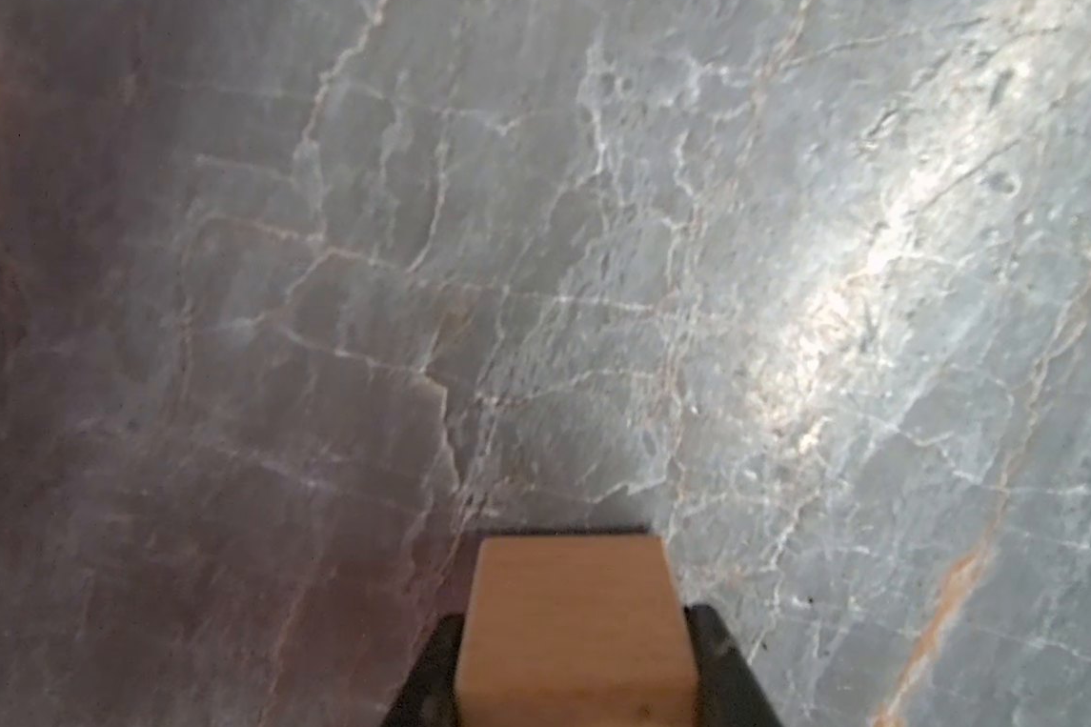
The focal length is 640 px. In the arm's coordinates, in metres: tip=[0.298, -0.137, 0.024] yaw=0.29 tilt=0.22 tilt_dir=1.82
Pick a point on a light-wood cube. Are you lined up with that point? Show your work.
Light-wood cube: pixel (575, 661)
Spot straight below the gripper: (577, 641)
Gap right in the image ≈ -0.001 m
Gap up in the image ≈ 0.009 m, after correcting for the viewing angle (in raw pixels, the point is below the landing spot)
Image right, in the arm's axes = (cos(yaw), sin(yaw)) = (cos(0.29), sin(0.29)) = (0.958, 0.286)
Image up, in the arm's axes = (-sin(yaw), cos(yaw)) = (-0.286, 0.958)
Move = gap right × image right + gap up × image up = -0.001 × (0.958, 0.286) + 0.009 × (-0.286, 0.958) = (-0.004, 0.008) m
New position = tip + move = (0.298, -0.137) + (-0.004, 0.008) = (0.294, -0.129) m
Distance to move = √((-0.004)² + 0.008²) = 0.009 m
Lined up (within 0.02 m)? 0.009 < 0.02, so yes
